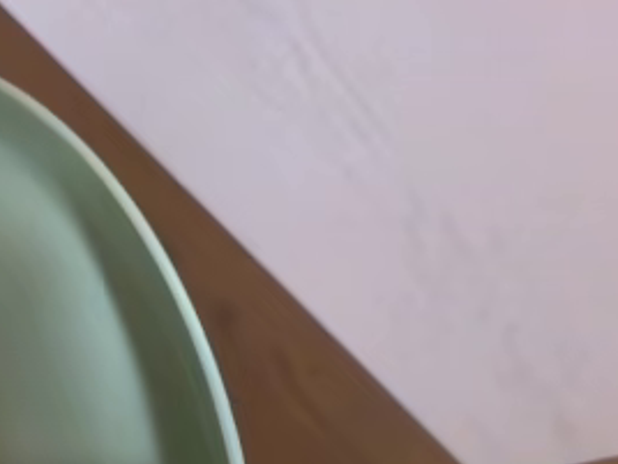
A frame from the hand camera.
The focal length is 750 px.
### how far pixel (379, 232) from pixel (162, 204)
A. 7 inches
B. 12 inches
A

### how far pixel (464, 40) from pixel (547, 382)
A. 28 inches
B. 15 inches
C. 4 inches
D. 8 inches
B

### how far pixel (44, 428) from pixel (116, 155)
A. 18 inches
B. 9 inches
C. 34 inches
A

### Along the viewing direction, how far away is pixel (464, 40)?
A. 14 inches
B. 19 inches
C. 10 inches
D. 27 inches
B

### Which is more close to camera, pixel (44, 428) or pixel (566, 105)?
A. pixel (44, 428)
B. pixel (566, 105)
A

